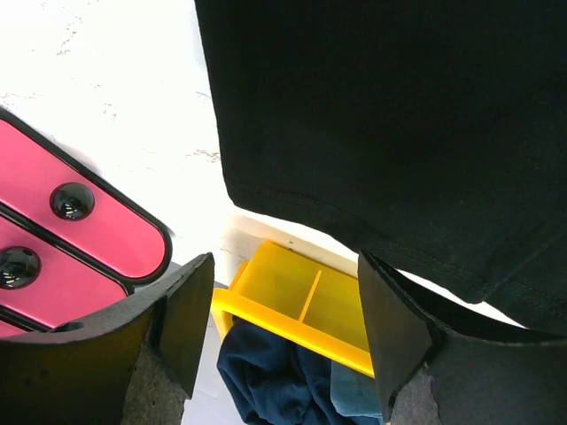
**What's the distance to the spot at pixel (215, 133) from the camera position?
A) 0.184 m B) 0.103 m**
A

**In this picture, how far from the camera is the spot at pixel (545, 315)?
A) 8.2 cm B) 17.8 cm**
B

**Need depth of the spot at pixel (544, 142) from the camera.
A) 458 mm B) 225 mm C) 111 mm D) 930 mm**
C

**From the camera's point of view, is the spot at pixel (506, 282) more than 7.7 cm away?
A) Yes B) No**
A

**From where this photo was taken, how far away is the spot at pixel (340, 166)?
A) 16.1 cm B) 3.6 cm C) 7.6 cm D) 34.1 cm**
A

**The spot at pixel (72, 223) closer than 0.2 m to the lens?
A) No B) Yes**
A

